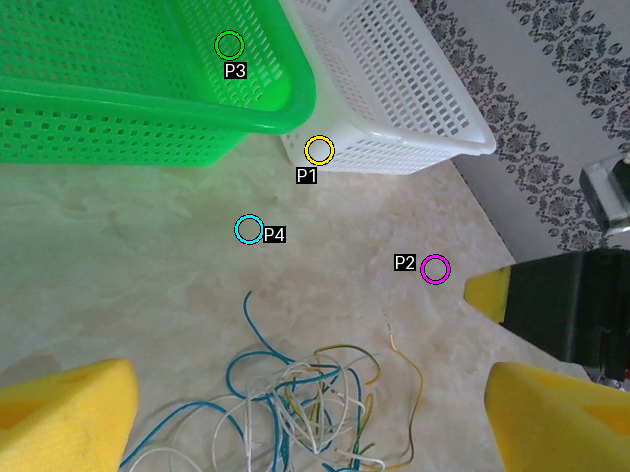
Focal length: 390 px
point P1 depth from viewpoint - 0.34 m.
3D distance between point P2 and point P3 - 0.31 m.
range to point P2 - 0.44 m.
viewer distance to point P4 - 0.31 m.
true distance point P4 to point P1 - 0.09 m.
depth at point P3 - 0.33 m.
